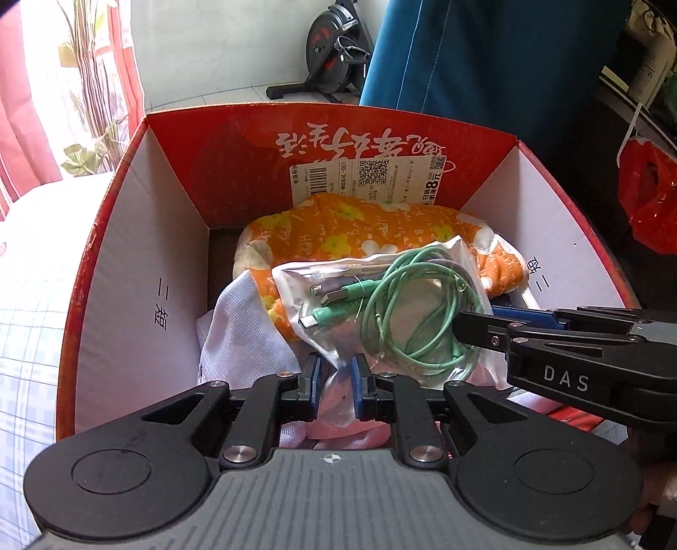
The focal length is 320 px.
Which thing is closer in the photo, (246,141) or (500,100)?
(246,141)

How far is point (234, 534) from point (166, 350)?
13.2cm

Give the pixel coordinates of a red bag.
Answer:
(648,199)

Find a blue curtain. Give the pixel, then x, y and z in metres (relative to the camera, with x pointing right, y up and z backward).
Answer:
(487, 55), at (0.176, 0.263, -0.257)

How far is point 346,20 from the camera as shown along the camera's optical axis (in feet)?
3.42

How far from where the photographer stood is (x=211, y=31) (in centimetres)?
118.3

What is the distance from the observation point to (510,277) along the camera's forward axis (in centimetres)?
19.6

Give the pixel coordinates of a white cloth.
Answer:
(241,334)

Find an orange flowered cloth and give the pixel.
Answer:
(360, 229)

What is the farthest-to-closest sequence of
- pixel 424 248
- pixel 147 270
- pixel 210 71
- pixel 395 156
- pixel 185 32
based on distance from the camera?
pixel 210 71 > pixel 185 32 > pixel 395 156 > pixel 424 248 > pixel 147 270

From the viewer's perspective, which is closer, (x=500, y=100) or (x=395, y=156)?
(x=395, y=156)

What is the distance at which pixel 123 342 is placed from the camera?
113 mm

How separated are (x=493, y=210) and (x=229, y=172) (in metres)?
0.23

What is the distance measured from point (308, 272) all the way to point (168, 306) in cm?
8.2

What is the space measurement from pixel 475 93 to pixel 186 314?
0.38 m

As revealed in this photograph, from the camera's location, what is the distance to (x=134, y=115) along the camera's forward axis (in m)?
0.60

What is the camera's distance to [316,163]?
224 millimetres

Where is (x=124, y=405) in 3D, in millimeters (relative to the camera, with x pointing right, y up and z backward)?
(-84, -48, -101)

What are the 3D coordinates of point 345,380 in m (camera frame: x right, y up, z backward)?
(0.006, -0.045, -0.145)

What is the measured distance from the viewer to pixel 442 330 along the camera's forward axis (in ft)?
0.56

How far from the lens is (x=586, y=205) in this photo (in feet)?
1.46

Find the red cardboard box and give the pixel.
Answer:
(140,237)

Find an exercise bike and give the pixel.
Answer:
(334,55)
